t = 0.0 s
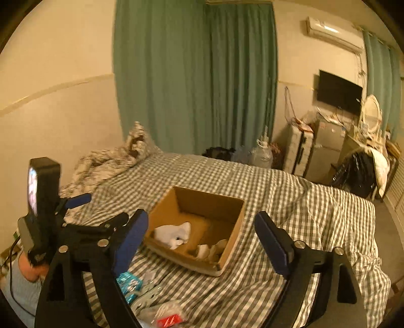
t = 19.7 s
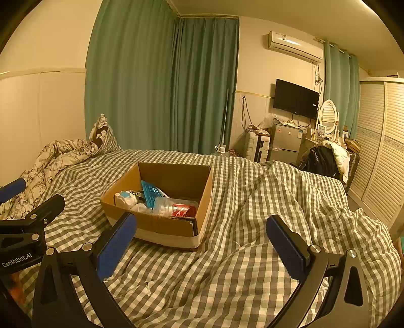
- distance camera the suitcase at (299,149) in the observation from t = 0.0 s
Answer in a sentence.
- I'd estimate 153.7 cm.
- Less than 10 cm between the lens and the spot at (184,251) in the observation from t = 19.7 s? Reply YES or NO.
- NO
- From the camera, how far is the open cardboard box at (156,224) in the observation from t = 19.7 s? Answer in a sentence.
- It's 25.9 cm away.
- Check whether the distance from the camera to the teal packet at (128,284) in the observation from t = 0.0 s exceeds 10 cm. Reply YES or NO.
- YES
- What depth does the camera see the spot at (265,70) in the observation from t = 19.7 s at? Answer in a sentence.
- It's about 177.3 cm away.
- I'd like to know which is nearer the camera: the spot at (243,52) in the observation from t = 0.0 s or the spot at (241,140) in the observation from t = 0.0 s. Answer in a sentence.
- The nearer one is the spot at (243,52) in the observation from t = 0.0 s.
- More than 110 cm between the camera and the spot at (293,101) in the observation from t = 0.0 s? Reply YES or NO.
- YES
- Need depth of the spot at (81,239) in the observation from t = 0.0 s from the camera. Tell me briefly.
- Estimated at 11.6 cm.
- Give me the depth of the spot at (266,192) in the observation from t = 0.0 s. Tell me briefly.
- Maybe 52.3 cm.
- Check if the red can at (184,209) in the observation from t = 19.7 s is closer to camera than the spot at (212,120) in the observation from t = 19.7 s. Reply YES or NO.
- YES
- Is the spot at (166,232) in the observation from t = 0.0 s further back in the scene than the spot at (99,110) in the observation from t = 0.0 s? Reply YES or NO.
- NO
